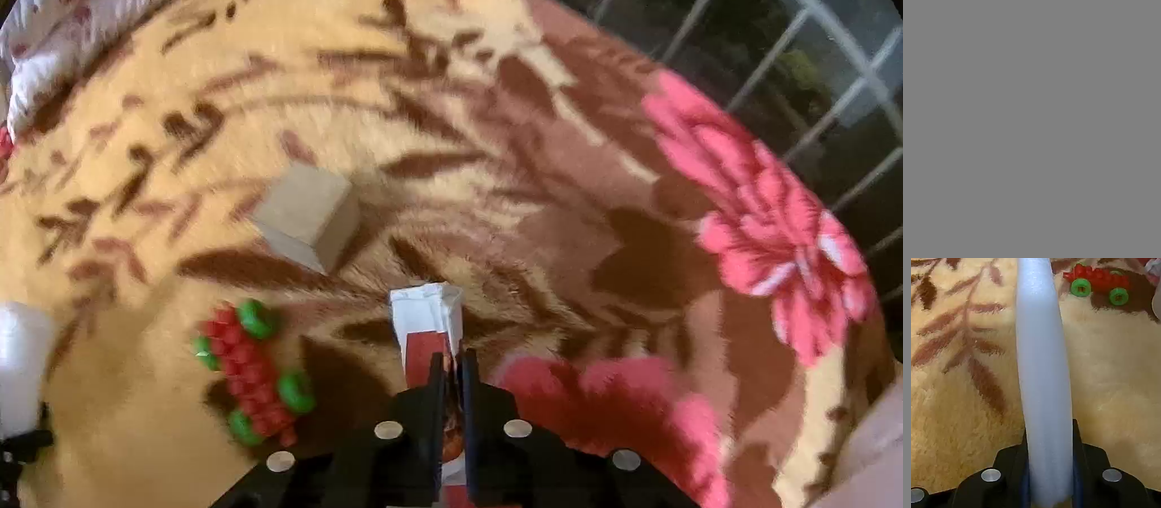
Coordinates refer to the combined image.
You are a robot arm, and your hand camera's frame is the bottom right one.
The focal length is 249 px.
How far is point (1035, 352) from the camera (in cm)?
9.0
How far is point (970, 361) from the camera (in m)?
0.161
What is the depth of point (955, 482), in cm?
9.7
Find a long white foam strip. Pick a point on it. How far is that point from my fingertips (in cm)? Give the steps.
Where the fingertips would meet: pixel (1052, 434), depth ≈ 13.1 cm
Long white foam strip: pixel (1043, 357), depth ≈ 8.9 cm
Ahead = object depth − fingertip depth = 8.9 − 13.1 = -4.2 cm
Right of the fingertips ≈ -0.3 cm
Down from the fingertips ≈ -3.9 cm
Distance = √(ahead² + right² + down²) = √((-4.2)² + (-0.3)² + (-3.9)²) = 5.7 cm
